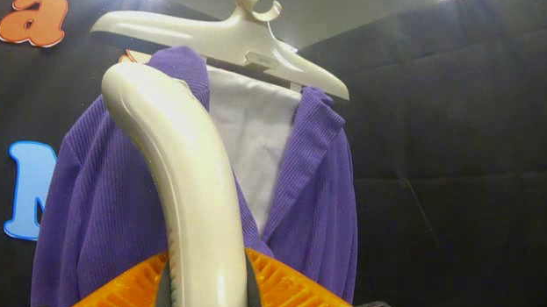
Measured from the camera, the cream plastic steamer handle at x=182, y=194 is 0.11 metres away.
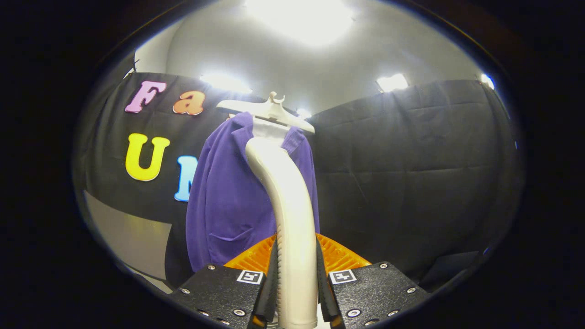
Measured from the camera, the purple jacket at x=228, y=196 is 0.35 metres away.
